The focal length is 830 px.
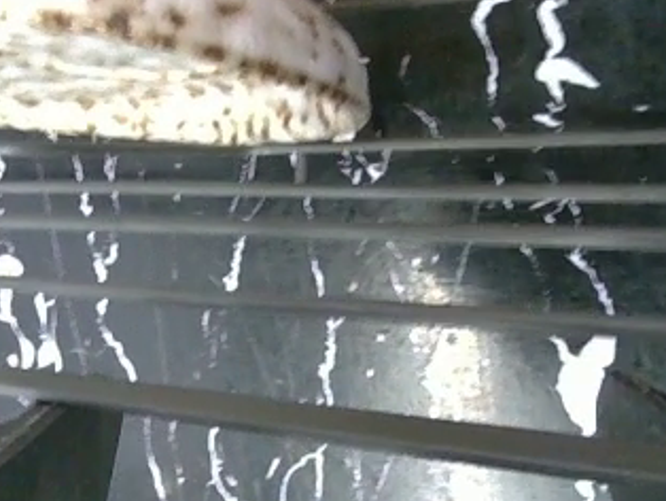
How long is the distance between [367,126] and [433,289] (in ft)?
0.145

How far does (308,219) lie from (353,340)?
3.4 centimetres

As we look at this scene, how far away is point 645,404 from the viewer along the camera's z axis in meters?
0.121

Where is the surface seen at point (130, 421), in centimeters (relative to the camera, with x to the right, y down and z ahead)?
(-6.3, 5.4, 26.2)

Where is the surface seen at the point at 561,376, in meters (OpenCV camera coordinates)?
(0.054, 0.030, 0.195)

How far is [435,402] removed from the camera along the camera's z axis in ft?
0.693

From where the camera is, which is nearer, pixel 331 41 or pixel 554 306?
pixel 331 41

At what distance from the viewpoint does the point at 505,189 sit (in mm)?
195

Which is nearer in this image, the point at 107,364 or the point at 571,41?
the point at 571,41

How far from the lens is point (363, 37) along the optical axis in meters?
0.207

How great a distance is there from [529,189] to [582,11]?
4.1 centimetres

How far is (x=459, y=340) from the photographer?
0.677 ft

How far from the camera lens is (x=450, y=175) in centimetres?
20.1

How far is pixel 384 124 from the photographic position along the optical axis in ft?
0.680

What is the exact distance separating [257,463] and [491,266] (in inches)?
3.67

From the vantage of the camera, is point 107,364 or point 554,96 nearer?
point 554,96

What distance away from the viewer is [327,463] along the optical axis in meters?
0.229

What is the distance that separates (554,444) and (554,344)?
0.109m

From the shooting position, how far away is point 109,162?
25.2 centimetres

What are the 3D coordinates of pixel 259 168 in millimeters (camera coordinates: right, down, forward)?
(-20, -22, 227)

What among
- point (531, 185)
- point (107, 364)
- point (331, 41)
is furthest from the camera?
point (107, 364)

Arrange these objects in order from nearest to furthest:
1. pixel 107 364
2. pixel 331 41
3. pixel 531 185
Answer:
pixel 331 41 < pixel 531 185 < pixel 107 364

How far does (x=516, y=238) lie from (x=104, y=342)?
0.138 meters
